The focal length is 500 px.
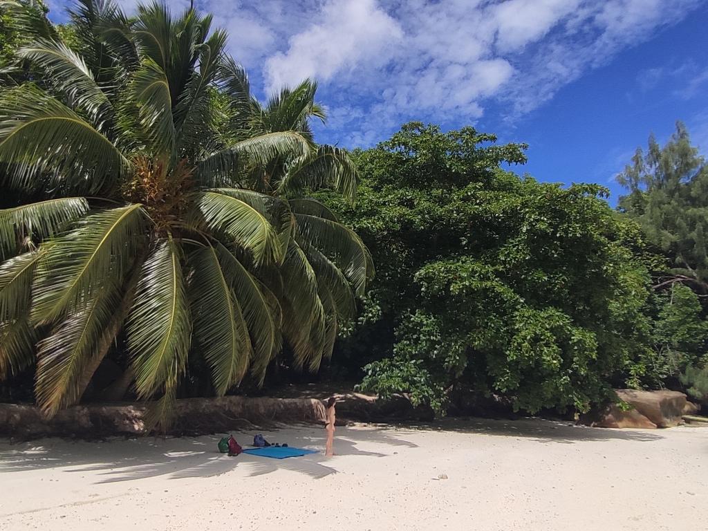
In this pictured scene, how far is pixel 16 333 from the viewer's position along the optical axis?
24.5 ft

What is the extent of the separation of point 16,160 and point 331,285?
592 cm

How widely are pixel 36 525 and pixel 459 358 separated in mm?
9795

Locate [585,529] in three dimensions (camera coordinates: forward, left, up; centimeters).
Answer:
(551, -258, -293)

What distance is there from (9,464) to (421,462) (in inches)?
261

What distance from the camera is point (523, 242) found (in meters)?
13.0

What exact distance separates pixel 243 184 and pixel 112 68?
10.6ft

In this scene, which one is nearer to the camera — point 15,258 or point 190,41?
point 15,258

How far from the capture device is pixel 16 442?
8.86 m

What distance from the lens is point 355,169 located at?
995cm

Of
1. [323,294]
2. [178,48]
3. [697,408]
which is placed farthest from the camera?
[697,408]

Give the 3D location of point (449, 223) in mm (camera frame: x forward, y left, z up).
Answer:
(14273, -2739, 1205)

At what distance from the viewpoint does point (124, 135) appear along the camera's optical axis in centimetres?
898

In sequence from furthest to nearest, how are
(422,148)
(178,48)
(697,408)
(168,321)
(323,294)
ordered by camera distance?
(697,408), (422,148), (323,294), (178,48), (168,321)

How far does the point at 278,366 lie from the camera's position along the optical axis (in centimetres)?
1591

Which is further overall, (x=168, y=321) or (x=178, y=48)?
(x=178, y=48)

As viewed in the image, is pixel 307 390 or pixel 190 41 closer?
pixel 190 41

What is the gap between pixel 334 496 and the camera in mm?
6352

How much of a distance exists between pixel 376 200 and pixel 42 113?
8.82m

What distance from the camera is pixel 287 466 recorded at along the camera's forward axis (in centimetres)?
798

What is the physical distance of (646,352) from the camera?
16875 mm

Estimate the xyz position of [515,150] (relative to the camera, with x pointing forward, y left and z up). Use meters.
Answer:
(15.44, -5.03, 3.59)

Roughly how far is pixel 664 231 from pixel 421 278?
1518 centimetres
